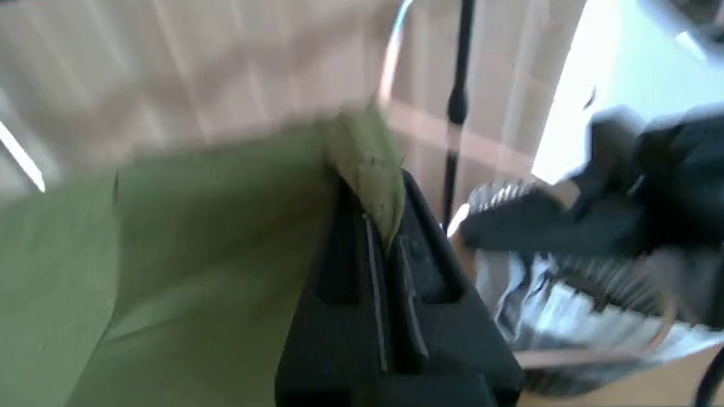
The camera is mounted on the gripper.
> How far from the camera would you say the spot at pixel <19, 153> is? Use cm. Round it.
The depth of the spot at pixel <19, 153> is 57 cm.
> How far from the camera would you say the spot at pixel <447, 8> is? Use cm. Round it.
The depth of the spot at pixel <447, 8> is 90 cm.
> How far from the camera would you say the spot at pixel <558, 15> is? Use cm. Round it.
The depth of the spot at pixel <558, 15> is 111 cm.
